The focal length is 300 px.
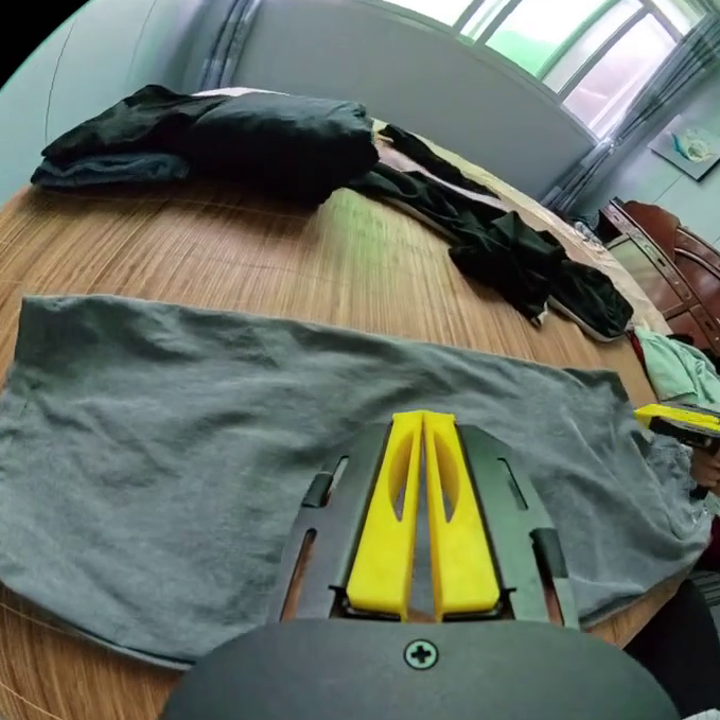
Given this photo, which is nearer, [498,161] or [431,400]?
[431,400]

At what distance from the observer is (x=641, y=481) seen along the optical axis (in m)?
0.32

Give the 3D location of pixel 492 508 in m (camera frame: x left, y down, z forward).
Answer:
(-0.036, 0.040, 0.069)

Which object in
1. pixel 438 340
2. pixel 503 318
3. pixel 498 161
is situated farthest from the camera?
pixel 498 161

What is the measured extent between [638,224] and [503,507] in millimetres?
2523

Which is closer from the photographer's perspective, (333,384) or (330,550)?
(330,550)

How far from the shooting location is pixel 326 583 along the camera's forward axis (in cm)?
5.6

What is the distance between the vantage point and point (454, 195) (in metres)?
0.64

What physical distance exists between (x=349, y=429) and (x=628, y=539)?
399 mm

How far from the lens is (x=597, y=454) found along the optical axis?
1.068 ft

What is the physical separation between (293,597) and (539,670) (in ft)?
0.18

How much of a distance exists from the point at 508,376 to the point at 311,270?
276mm

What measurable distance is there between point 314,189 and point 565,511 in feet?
1.83

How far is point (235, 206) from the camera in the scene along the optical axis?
0.41m

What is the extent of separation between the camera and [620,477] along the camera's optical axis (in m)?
0.32

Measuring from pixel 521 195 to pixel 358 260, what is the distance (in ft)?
4.65

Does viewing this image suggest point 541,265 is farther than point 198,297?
Yes

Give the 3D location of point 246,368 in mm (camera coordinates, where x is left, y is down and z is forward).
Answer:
(97, 5, 253)

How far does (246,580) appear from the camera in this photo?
0.15m

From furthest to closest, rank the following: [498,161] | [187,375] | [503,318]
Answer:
[498,161]
[503,318]
[187,375]

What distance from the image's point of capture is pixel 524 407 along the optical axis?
0.33m

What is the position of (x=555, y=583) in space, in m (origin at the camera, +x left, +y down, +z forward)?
(-0.044, 0.051, 0.046)

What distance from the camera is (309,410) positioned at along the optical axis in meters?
0.24
